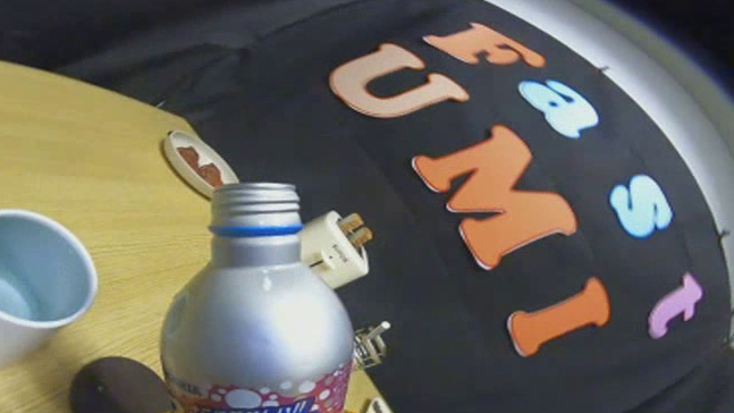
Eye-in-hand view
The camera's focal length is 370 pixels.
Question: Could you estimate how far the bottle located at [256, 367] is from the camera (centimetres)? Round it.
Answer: The bottle located at [256, 367] sits about 9 cm away.

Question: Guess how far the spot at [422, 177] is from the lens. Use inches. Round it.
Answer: Somewhere near 37 in.

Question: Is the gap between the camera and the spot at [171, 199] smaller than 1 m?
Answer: yes

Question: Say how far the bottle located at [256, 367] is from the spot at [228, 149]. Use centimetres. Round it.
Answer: Approximately 105 cm.

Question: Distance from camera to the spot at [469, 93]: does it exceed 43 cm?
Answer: yes

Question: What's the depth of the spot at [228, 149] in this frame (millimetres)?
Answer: The spot at [228, 149] sits about 1034 mm away.

